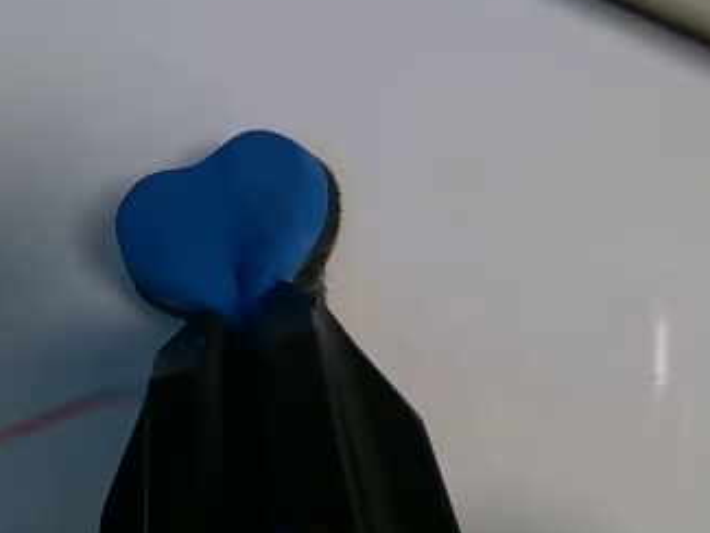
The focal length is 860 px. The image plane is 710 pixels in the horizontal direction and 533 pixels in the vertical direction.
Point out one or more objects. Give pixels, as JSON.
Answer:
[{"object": "blue eraser", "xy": [226, 219]}, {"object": "thin red stroke", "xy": [62, 416]}]

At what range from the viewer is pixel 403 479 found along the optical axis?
0.085 meters

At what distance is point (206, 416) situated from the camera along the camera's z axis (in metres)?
0.097

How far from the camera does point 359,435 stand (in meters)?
0.090

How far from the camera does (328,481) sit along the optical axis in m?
0.087

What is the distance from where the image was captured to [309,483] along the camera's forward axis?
8.8cm
